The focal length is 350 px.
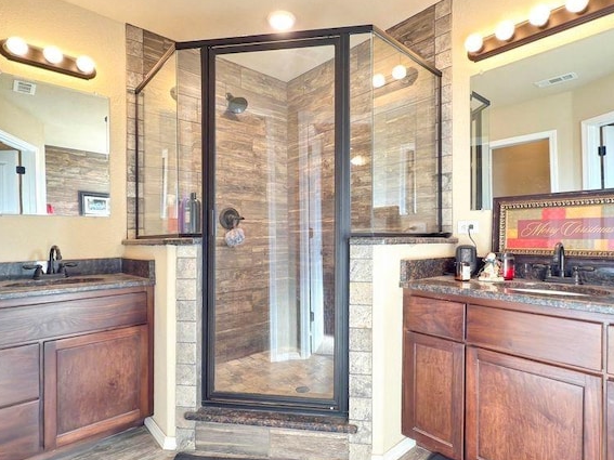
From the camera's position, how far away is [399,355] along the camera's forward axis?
1.82 meters

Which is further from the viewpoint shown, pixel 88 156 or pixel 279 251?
pixel 279 251

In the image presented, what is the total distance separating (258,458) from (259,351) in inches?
36.1

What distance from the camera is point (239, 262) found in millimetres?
2631

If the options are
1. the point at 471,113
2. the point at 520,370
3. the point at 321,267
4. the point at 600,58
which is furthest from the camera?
the point at 321,267

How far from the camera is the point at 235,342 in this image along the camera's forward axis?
2493mm

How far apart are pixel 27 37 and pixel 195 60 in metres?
1.06

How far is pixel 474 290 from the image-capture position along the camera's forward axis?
5.00 feet

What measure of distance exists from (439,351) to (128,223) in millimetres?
2178

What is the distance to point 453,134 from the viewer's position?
7.20ft

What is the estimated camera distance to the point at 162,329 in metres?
1.99

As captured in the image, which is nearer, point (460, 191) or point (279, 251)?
point (460, 191)

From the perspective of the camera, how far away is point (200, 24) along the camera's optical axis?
255 cm

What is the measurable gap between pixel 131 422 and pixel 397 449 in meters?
1.45

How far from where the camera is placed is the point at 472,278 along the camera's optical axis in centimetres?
191

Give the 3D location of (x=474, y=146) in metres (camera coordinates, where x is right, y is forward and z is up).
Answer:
(1.02, 2.10, 0.51)

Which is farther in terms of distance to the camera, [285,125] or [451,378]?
[285,125]

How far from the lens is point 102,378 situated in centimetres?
192

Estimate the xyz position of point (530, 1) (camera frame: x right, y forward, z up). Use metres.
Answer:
(1.22, 1.86, 1.25)

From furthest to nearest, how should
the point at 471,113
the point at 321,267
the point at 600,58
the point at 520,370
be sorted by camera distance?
1. the point at 321,267
2. the point at 471,113
3. the point at 600,58
4. the point at 520,370

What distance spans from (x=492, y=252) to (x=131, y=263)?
7.32 feet

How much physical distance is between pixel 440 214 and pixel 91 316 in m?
2.09

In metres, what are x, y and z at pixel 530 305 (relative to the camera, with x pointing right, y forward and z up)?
(0.88, 1.36, -0.30)
